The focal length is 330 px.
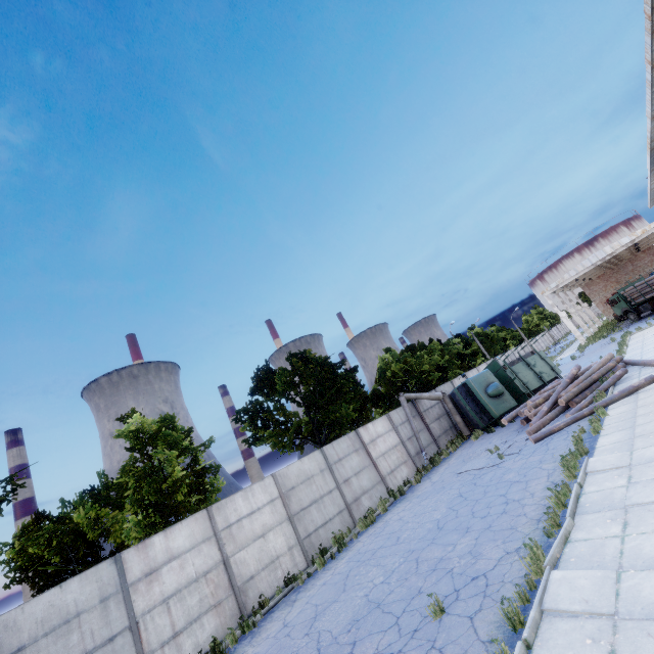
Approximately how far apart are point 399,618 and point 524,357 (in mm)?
22571

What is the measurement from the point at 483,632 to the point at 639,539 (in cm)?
309

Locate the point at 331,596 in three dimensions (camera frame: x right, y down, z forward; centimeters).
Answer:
(13, 775, 941)

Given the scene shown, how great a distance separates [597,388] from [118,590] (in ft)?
66.0

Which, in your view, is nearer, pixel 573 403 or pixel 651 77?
pixel 651 77

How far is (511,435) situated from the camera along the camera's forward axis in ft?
53.3

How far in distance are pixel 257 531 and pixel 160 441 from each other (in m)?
5.49

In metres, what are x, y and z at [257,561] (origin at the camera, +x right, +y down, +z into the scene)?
(-2.56, 8.57, 11.95)

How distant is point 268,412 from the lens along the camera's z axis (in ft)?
64.1

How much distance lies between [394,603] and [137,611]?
7652 mm

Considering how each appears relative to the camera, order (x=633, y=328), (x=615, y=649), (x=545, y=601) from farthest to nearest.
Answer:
1. (x=633, y=328)
2. (x=545, y=601)
3. (x=615, y=649)

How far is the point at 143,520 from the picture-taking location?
1179 cm

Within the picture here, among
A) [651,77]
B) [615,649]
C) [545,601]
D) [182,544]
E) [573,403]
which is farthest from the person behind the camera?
[573,403]

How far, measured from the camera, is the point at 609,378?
15773mm

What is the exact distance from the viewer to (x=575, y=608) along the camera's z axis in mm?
4812

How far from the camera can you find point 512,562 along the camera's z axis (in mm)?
6703

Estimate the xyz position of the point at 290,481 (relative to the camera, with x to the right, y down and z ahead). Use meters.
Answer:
(-1.59, 6.77, 14.30)

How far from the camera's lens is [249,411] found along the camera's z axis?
61.5 feet

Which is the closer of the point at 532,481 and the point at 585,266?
the point at 532,481

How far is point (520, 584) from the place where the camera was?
5.98 meters

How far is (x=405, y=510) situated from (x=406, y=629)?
7.68 metres

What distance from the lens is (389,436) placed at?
19.3m

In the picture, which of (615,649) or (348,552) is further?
(348,552)
